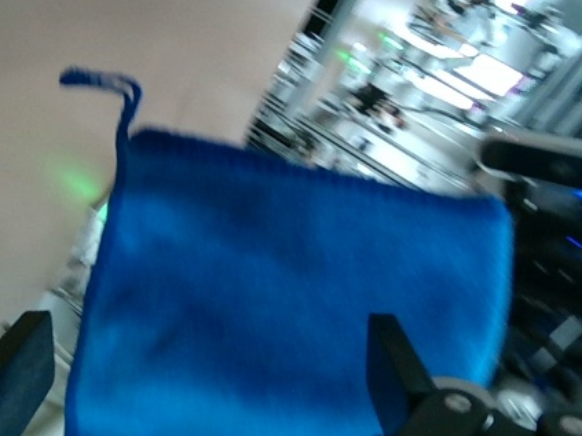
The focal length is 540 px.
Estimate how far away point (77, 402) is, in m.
0.169
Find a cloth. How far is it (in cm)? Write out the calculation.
Position in the image: (244, 268)
Edges: (94, 268), (509, 268)
Apparent size = 509 − 94 = 415 px
Actual size ≈ 14.4 cm
Depth = focal length × actual size / apparent size = 540 × 14.4 / 415 = 18.7 cm
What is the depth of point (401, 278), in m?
0.186
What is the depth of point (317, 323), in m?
0.180
